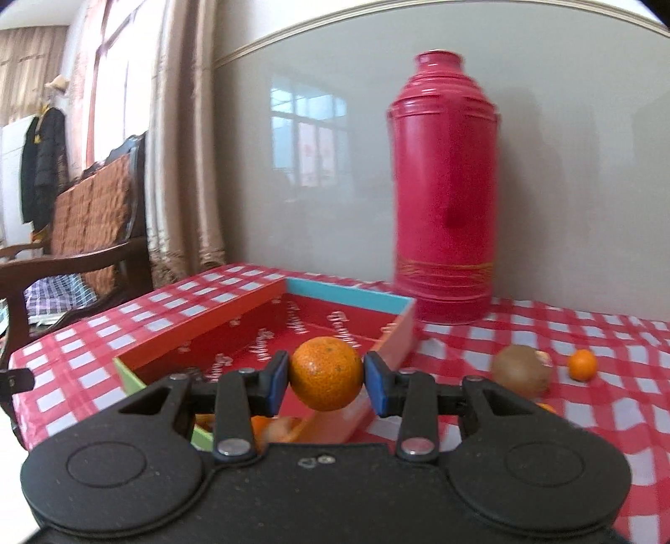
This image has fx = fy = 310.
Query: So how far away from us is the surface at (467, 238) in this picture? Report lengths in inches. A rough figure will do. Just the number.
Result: 14
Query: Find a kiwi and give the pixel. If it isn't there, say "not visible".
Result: (521, 370)
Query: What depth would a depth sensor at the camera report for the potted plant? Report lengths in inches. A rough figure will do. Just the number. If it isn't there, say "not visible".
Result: not visible
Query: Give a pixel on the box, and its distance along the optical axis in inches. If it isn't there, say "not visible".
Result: (201, 330), 12 inches
